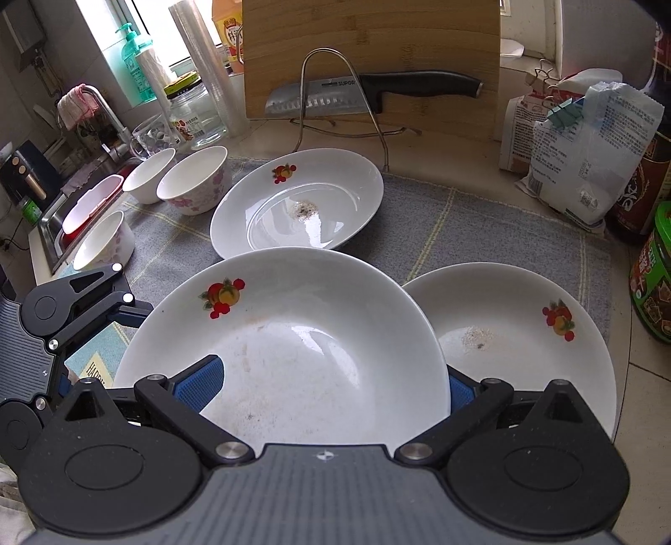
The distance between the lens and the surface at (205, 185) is 0.352 meters.
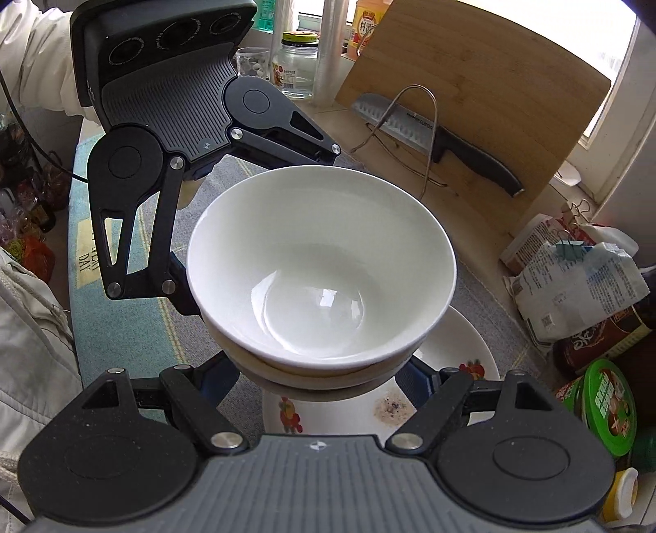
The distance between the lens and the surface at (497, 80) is 0.265 meters.
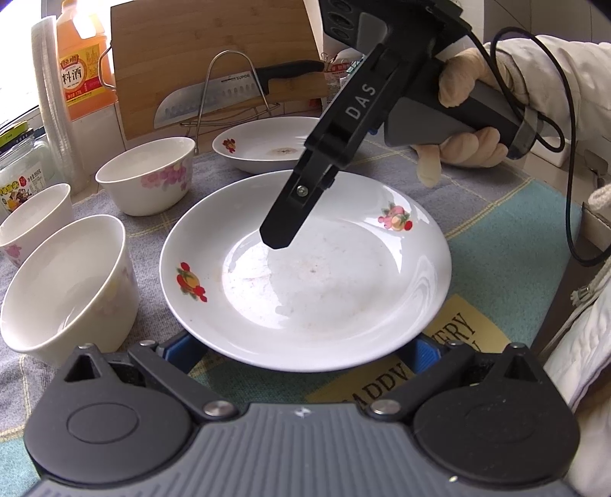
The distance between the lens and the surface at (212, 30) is 0.341 meters.
